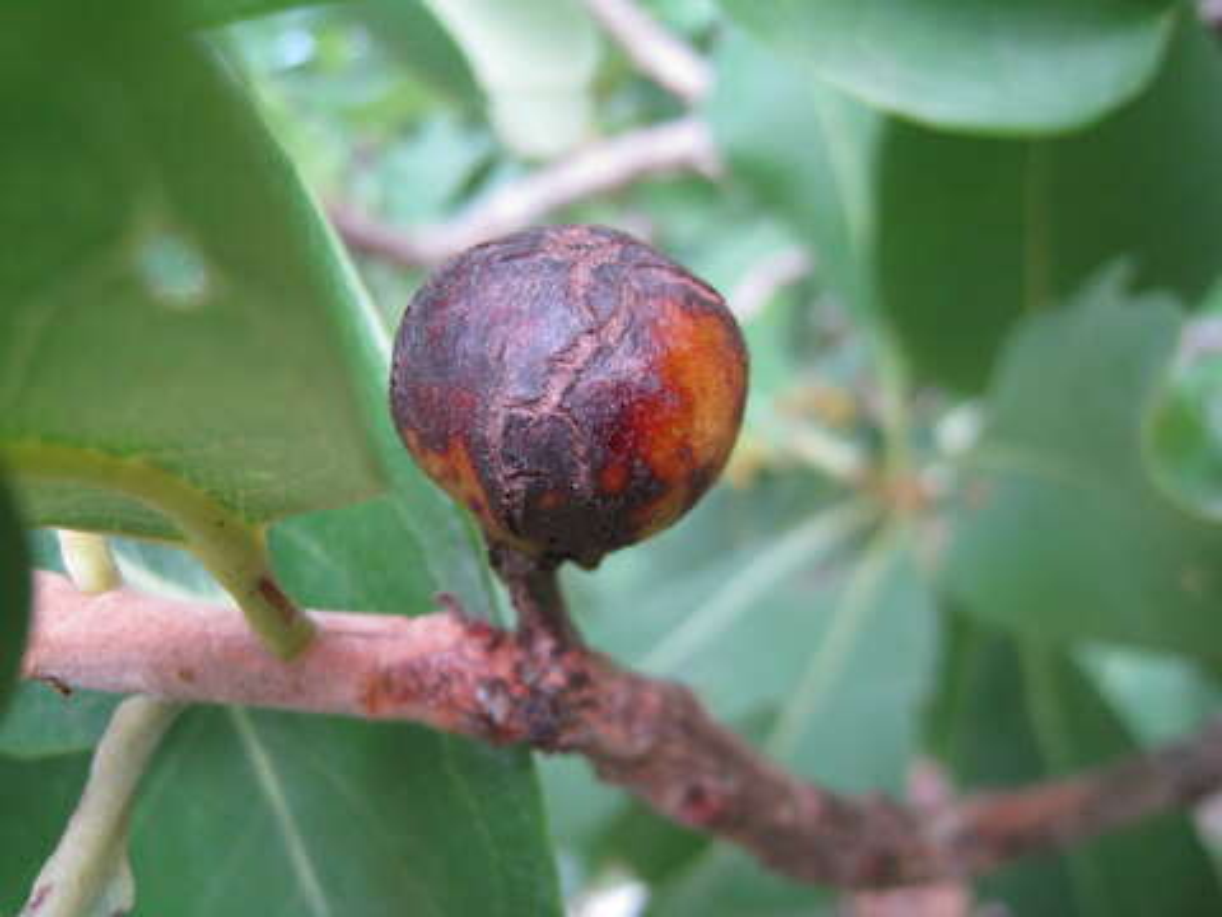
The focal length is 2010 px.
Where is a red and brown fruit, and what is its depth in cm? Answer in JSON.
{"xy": [568, 388], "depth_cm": 9.5}
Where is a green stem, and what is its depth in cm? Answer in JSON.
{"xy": [894, 406], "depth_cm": 17.9}
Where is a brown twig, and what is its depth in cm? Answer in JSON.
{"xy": [538, 194], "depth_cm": 21.9}
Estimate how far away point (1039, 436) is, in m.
0.15
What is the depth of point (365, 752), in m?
0.11
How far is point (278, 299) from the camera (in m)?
0.09
